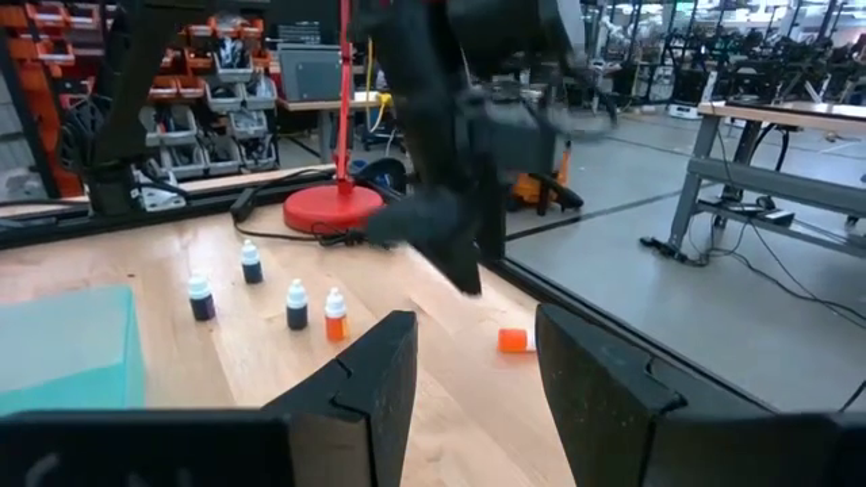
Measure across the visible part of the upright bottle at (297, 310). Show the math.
Physical span ≈ 4.7 cm
Edges: (297, 279), (297, 329)
Apparent span = 329 − 279 = 50 px
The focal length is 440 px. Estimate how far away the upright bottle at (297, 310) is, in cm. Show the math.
Depth = focal length × physical span / apparent span = 440 × 4.7 / 50 = 41.4 cm
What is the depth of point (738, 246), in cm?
258.6
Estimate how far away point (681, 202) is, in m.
2.487
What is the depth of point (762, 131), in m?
2.359
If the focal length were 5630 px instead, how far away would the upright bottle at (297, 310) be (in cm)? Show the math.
Depth = focal length × physical span / apparent span = 5630 × 4.7 / 50 = 529.2 cm
